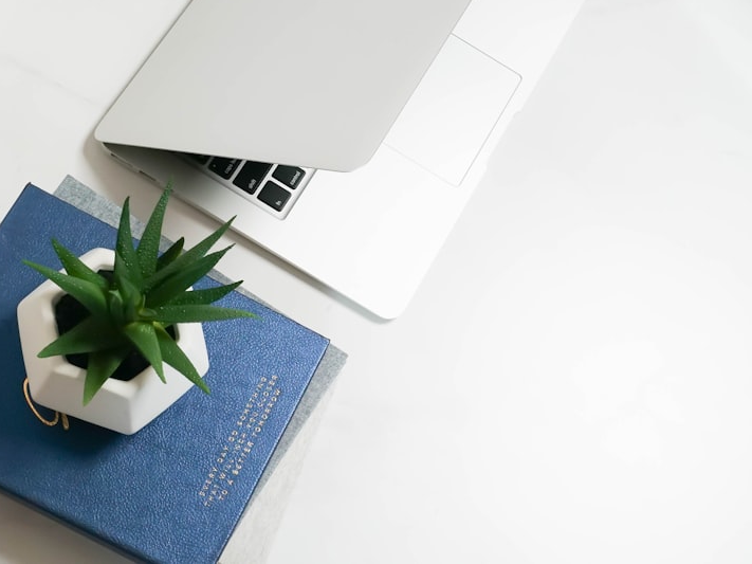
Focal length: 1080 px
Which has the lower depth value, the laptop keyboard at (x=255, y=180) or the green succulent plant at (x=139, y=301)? the green succulent plant
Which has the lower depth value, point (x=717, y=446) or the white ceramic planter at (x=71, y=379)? the white ceramic planter at (x=71, y=379)
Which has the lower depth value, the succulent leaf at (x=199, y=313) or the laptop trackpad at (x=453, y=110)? the succulent leaf
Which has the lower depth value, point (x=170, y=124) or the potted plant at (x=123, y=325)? the potted plant at (x=123, y=325)
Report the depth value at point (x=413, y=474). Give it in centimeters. 90.0 cm
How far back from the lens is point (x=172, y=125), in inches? 32.2 in
